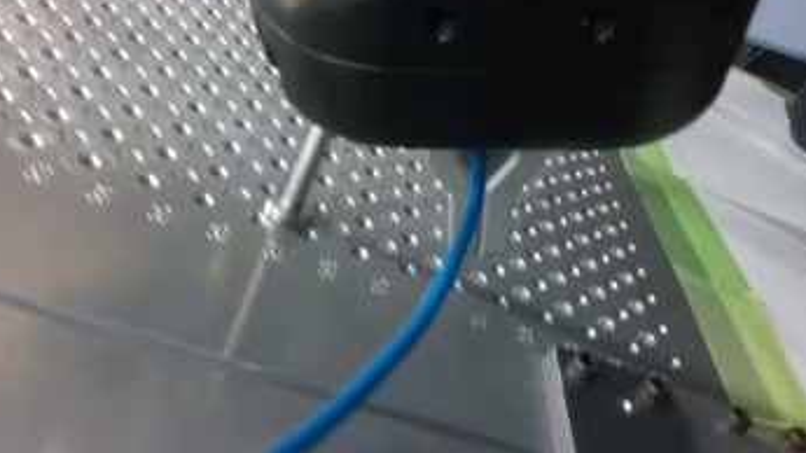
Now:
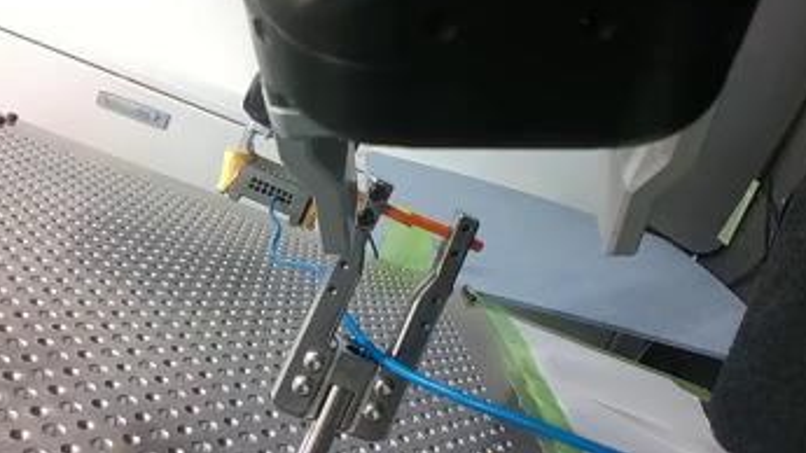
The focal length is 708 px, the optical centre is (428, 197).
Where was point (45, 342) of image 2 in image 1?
out of view
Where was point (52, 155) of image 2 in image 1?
out of view
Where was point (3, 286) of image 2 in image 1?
out of view
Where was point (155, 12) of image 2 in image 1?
out of view
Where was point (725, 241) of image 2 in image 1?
out of view
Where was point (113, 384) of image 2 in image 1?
[222, 2]
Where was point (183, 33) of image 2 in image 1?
out of view
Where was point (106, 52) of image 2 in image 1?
out of view
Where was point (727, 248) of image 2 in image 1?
out of view
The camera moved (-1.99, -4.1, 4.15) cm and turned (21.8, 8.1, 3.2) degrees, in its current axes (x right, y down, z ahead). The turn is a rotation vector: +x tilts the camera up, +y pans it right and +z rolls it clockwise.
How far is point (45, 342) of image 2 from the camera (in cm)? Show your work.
Same point in image 1: out of view, so can't triangulate
Depth by eye ≈ 36.3 cm
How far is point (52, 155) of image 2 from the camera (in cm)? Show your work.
Same point in image 1: out of view, so can't triangulate
Depth by eye ≈ 69.1 cm
